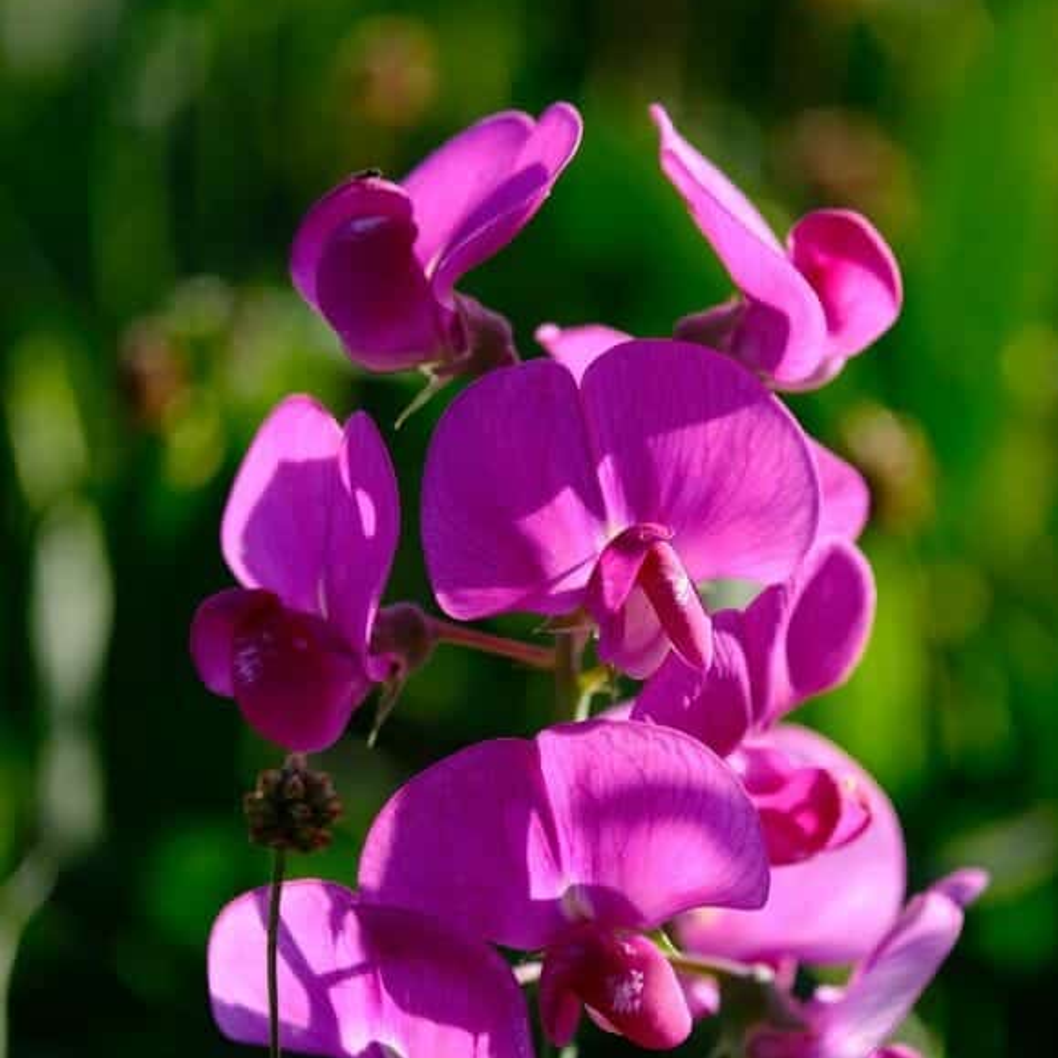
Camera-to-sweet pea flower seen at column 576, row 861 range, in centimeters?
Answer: roughly 24.1cm
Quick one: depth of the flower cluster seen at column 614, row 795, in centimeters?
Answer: roughly 23.6cm
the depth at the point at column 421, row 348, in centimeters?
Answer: roughly 25.2cm
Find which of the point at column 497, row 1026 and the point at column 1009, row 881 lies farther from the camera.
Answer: the point at column 1009, row 881
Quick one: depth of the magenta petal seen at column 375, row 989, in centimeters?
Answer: roughly 24.3cm
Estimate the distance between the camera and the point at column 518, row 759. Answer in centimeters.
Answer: roughly 24.0cm
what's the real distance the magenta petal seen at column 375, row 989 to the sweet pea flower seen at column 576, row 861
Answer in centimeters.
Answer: roughly 1.7cm
